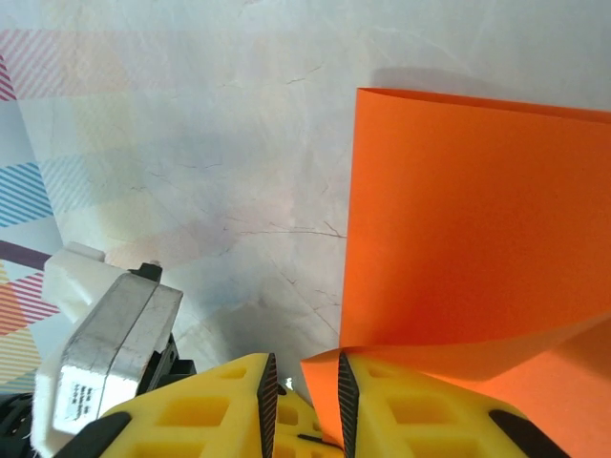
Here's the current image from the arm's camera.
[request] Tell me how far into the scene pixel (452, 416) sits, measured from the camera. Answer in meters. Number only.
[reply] 0.062
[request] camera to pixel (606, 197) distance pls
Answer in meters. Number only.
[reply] 0.067
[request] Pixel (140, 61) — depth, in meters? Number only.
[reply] 0.197
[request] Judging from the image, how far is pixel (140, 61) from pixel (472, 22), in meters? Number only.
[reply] 0.174
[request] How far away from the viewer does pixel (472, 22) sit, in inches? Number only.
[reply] 3.2
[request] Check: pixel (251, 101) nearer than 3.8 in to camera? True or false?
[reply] false
